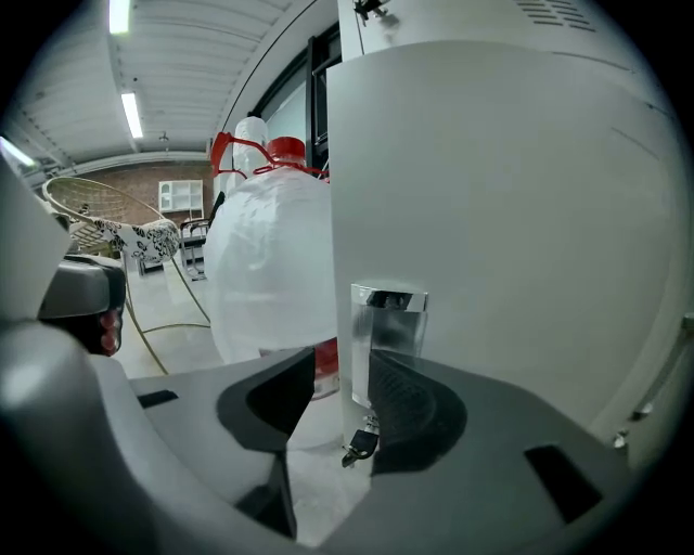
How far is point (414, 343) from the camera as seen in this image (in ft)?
0.303

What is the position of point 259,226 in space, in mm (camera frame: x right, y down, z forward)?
(-83, -44, 146)

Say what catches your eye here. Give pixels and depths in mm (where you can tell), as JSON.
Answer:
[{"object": "white locker door", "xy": [489, 217]}, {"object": "small key", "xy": [361, 443]}, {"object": "chrome latch plate", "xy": [389, 320], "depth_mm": 98}]

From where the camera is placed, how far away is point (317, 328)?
17.1 cm

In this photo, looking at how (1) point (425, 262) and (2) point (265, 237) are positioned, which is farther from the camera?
(2) point (265, 237)

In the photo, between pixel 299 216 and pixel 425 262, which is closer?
pixel 425 262

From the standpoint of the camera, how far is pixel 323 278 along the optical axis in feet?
0.534

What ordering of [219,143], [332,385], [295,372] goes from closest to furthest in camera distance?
[295,372] < [219,143] < [332,385]

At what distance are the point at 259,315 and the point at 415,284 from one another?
145 millimetres

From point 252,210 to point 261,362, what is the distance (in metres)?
0.146

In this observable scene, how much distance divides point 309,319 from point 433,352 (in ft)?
0.394

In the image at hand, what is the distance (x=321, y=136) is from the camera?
3.495 feet

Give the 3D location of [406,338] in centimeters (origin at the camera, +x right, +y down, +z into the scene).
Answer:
(3.8, 4.2, 9.5)

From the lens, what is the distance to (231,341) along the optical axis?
0.157 meters

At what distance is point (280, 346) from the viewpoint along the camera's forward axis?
162mm

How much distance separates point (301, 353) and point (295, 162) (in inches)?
9.67

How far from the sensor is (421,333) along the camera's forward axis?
91mm

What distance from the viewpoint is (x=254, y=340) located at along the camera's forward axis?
0.513ft
